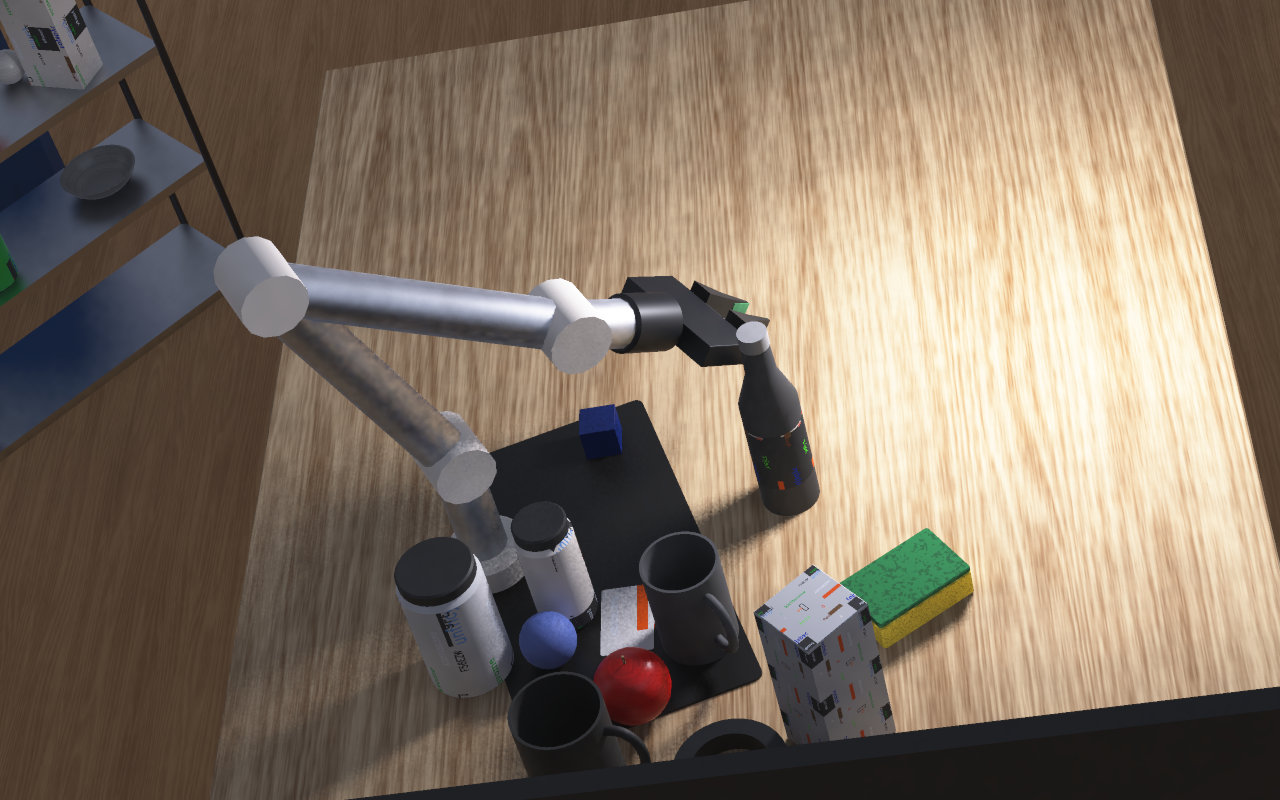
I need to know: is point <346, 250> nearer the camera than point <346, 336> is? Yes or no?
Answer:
No
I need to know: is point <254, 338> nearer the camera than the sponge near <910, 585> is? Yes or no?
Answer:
No
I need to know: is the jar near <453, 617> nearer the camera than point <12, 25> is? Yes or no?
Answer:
Yes
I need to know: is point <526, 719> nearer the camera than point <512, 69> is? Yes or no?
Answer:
Yes
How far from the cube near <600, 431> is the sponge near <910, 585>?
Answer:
A string stretched from the sponge near <910, 585> to the cube near <600, 431> would measure 0.41 meters.
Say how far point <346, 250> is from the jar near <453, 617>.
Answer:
From point <346, 250> to the jar near <453, 617> it is 0.76 meters.
